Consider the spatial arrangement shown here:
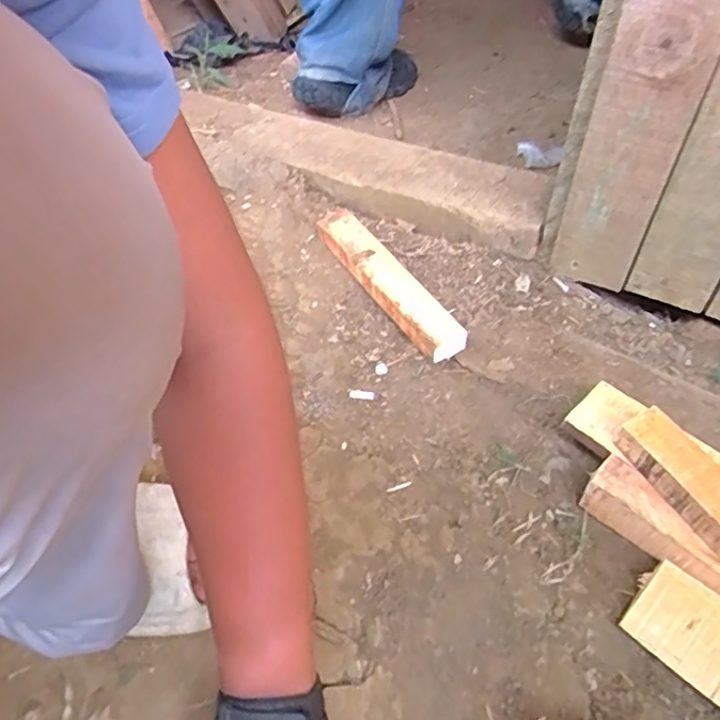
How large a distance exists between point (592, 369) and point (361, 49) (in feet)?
2.311

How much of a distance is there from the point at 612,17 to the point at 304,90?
62.8 centimetres

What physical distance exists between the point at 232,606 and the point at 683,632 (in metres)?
0.348

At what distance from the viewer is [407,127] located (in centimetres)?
112.4

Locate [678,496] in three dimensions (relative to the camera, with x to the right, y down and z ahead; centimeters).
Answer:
(26.5, 11.2, 52.4)

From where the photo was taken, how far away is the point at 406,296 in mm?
719

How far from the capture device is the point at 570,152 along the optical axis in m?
0.664

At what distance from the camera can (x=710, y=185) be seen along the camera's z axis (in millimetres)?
611

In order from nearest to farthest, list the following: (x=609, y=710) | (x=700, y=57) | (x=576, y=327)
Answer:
(x=609, y=710) < (x=700, y=57) < (x=576, y=327)

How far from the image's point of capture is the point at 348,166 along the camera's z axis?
34.10 inches

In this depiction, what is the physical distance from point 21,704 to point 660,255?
74.3cm

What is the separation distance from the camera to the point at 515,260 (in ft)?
2.611

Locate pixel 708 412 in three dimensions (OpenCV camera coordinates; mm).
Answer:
(359, 53, 643)

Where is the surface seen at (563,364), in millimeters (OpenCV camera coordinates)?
(226, 4, 686)

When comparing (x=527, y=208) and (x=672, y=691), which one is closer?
(x=672, y=691)

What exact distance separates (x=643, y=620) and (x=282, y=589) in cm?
30.6

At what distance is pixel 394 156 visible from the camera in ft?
2.866

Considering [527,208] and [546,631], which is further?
[527,208]

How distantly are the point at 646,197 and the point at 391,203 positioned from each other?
330 millimetres

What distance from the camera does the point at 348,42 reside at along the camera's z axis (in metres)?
1.020

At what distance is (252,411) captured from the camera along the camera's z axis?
1.140ft

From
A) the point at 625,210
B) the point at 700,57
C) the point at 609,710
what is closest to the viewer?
the point at 609,710
